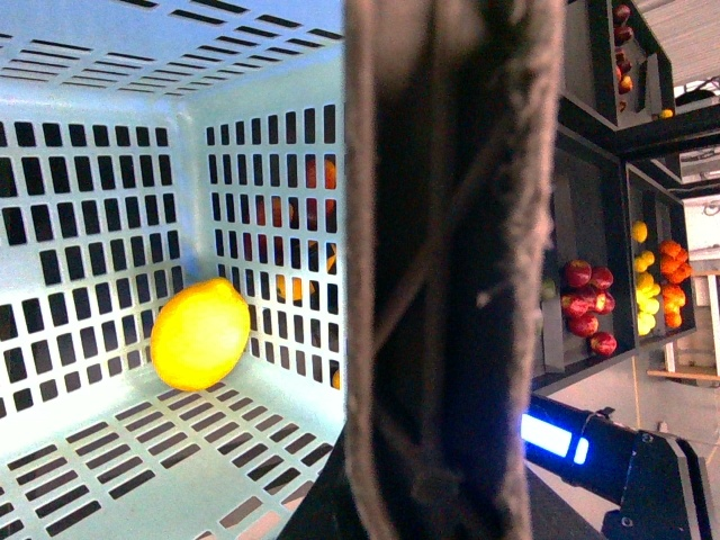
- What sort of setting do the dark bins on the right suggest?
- A fruit display, like a grocery stand
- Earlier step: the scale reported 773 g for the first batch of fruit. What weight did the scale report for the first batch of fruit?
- The scale reported 773 g for the first batch.
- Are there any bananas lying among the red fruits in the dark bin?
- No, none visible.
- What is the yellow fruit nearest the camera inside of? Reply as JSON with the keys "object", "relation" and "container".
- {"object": "yellow fruit", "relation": "in", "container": "pale plastic basket with slotted sides"}
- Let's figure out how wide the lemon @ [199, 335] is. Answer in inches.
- 3.0 in
